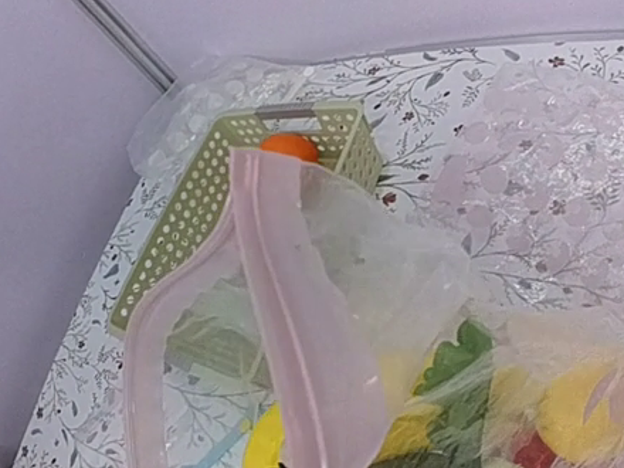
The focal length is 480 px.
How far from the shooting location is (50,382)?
60.0cm

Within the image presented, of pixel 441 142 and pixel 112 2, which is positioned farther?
pixel 112 2

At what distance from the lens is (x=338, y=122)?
19.44 inches

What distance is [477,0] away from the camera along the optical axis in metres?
0.516

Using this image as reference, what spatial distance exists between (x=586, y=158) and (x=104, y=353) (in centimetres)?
60.0

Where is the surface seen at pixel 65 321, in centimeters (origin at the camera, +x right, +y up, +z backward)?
(-38.8, -13.9, -69.0)

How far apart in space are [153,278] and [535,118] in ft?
1.455

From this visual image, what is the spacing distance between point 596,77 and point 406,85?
0.749 ft

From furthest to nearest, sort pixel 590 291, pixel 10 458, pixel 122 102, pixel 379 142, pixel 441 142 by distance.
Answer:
1. pixel 122 102
2. pixel 10 458
3. pixel 379 142
4. pixel 441 142
5. pixel 590 291

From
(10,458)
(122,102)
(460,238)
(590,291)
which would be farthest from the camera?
(122,102)

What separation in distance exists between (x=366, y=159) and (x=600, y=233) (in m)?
0.236

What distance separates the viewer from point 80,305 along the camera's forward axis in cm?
65.5

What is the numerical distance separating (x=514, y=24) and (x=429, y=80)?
133 mm

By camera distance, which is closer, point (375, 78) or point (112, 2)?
point (375, 78)

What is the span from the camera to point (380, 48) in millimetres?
638

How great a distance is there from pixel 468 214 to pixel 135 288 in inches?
13.82

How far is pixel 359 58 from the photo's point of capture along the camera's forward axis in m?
0.643

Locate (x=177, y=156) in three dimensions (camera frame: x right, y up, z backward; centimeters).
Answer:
(-18.8, 10.9, -65.9)

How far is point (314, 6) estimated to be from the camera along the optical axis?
60.6 centimetres

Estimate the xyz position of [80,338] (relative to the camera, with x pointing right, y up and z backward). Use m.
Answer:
(-0.325, -0.147, -0.616)

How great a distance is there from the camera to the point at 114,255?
0.675m

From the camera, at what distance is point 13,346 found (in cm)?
61.0

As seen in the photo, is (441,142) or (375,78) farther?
(375,78)
